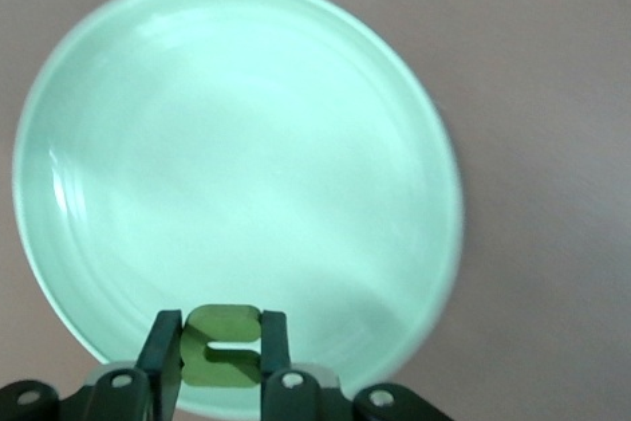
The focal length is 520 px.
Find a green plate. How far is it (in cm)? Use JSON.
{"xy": [228, 144], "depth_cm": 24.0}
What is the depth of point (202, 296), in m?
0.259
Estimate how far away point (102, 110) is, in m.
0.246
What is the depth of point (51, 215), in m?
0.255
